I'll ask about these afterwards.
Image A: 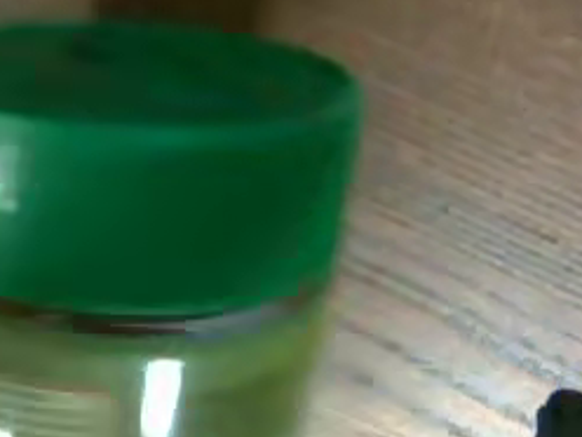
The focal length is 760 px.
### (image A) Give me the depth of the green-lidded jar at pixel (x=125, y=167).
Somewhere near 8.8 cm.

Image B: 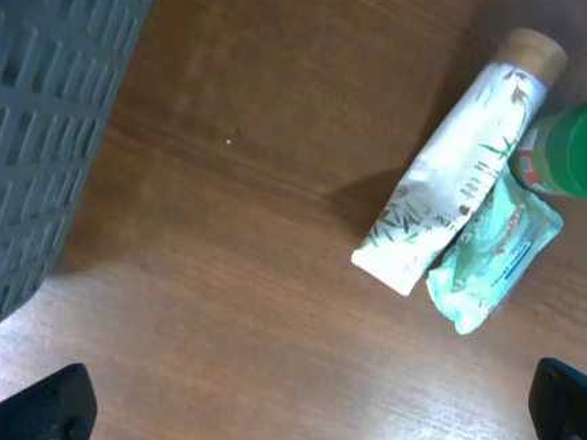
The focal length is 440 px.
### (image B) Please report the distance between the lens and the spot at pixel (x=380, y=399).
About 38.3 cm from the camera.

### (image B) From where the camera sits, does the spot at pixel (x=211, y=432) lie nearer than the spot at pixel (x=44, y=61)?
No.

